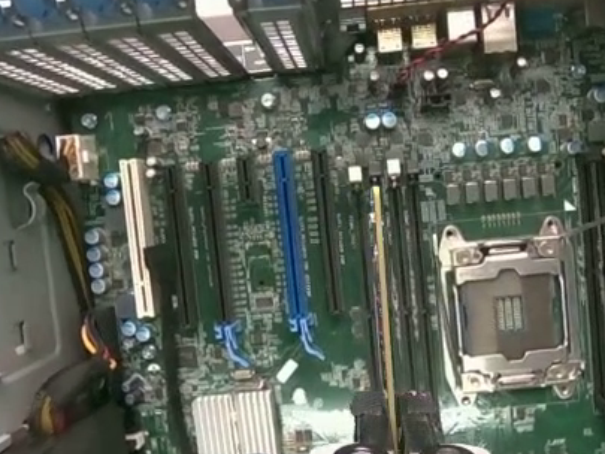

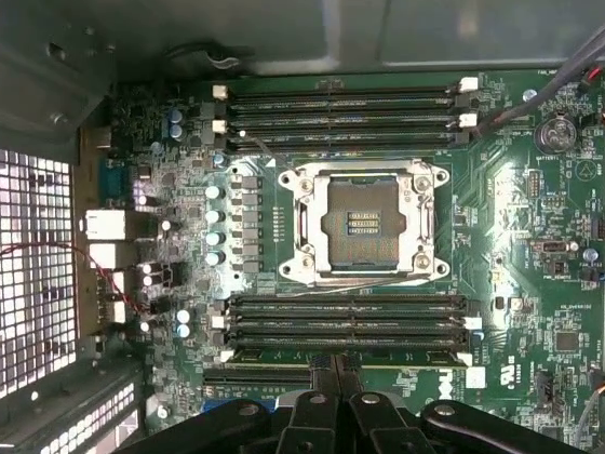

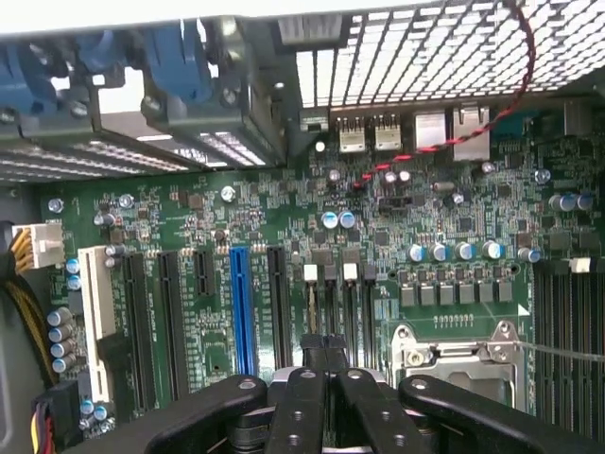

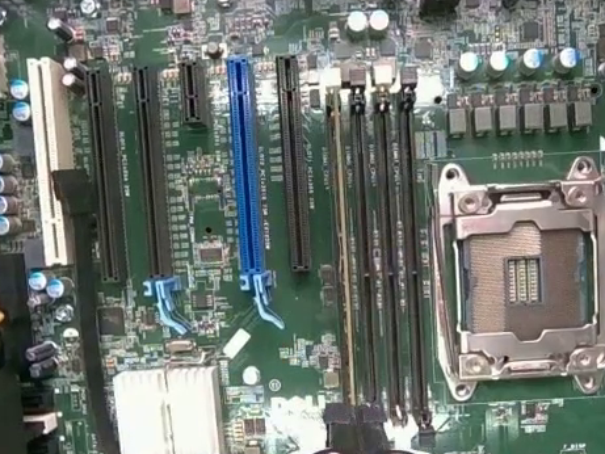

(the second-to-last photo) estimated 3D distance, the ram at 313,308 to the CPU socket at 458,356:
8.5 cm.
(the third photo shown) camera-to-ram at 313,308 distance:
20.7 cm.
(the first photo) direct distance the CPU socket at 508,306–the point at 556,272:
3.2 cm.
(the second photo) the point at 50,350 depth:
22.2 cm.
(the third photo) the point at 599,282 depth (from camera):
19.9 cm.
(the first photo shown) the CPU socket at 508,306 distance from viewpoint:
31.7 cm.
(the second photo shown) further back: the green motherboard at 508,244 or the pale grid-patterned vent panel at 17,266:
The green motherboard.
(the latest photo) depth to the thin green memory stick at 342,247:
22.5 cm.
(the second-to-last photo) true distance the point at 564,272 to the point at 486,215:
4.6 cm.
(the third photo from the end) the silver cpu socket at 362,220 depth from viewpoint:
26.0 cm.
